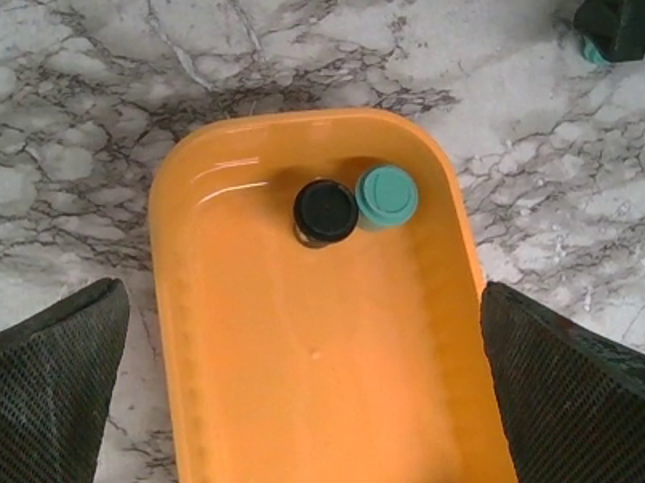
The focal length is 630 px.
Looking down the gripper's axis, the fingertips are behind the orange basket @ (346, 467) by 3.3 cm.
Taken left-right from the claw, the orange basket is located 2.7 cm to the right.
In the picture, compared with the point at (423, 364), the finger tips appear higher.
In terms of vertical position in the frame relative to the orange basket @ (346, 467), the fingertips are further up.
